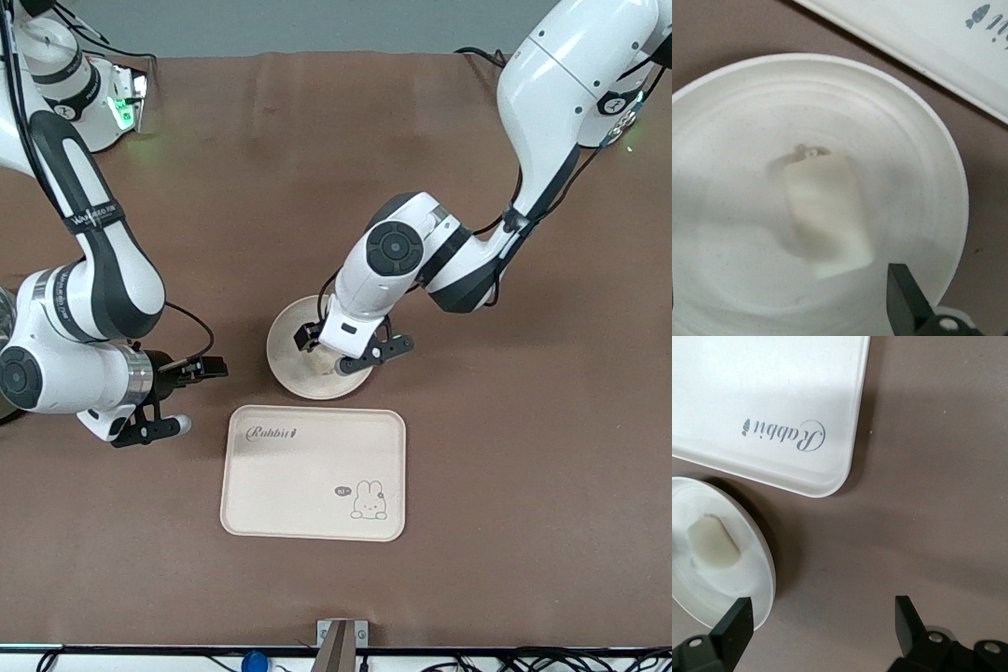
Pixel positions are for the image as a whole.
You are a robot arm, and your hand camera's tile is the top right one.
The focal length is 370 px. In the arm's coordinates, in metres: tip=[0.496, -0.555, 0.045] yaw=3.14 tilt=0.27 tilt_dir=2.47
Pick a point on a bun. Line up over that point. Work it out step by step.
Bun: at (823, 216)
Spot straight below the gripper: (766, 236)
Error right in the image ≈ 0.032 m
Error up in the image ≈ 0.012 m
Image right, in the arm's axes = (cos(yaw), sin(yaw)) = (cos(3.14), sin(3.14)) = (-1.000, 0.002)
Image up, in the arm's axes = (-sin(yaw), cos(yaw)) = (-0.002, -1.000)
Move = error right × image right + error up × image up = 0.032 × (-1.000, 0.002) + 0.012 × (-0.002, -1.000) = (-0.032, -0.012) m
New position = tip + move = (0.496, -0.555) + (-0.032, -0.012) = (0.464, -0.567) m
Length of the move = √((-0.032)² + (-0.012)²) = 0.034 m
Already lined up (within 0.02 m)? 0.034 ≥ 0.02, so no
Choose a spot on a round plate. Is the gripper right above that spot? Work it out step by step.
Round plate: at (687, 200)
Spot straight below the gripper: (766, 236)
Error right in the image ≈ -0.040 m
Error up in the image ≈ 0.028 m
Image right, in the arm's axes = (cos(yaw), sin(yaw)) = (cos(3.14), sin(3.14)) = (-1.000, 0.002)
Image up, in the arm's axes = (-sin(yaw), cos(yaw)) = (-0.002, -1.000)
Move = error right × image right + error up × image up = -0.040 × (-1.000, 0.002) + 0.028 × (-0.002, -1.000) = (0.040, -0.028) m
New position = tip + move = (0.496, -0.555) + (0.040, -0.028) = (0.536, -0.583) m
Length of the move = √(0.040² + (-0.028)²) = 0.049 m
Lined up (within 0.02 m)? 0.049 ≥ 0.02, so no
